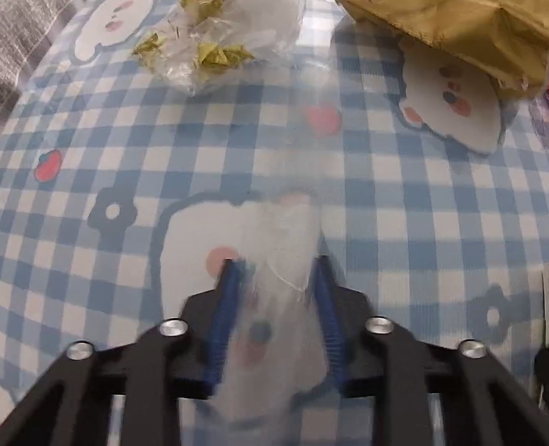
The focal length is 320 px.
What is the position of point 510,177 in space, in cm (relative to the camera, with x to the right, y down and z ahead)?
(13.9, -2.4, 14.5)

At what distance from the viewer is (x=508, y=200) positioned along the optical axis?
14.0 cm

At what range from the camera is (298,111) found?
0.162 m

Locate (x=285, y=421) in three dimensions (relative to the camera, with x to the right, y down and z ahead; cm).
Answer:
(0.4, 8.2, 11.1)

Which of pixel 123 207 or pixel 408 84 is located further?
pixel 408 84

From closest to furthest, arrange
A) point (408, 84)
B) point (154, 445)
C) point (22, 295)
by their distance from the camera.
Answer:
point (154, 445)
point (22, 295)
point (408, 84)

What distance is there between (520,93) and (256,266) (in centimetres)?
18.2

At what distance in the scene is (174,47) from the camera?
5.52 inches

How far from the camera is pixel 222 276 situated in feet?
0.357

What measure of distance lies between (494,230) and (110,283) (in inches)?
7.58

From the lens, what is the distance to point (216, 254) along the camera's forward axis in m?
0.137

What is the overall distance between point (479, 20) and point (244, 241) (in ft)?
0.561

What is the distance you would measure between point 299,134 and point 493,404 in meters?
0.144

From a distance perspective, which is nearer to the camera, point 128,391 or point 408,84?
point 128,391

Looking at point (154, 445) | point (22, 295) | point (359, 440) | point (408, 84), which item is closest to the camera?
point (154, 445)

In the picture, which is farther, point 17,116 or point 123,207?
point 17,116

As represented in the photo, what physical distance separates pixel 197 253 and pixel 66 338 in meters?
0.083

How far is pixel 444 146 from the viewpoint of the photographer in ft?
0.501

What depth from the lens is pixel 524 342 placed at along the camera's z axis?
11.4 cm

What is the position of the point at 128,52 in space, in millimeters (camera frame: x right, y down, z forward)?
(-109, -124, 189)

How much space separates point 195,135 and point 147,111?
1.55 inches

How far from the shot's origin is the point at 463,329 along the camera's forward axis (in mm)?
120

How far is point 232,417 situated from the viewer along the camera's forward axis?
112 mm
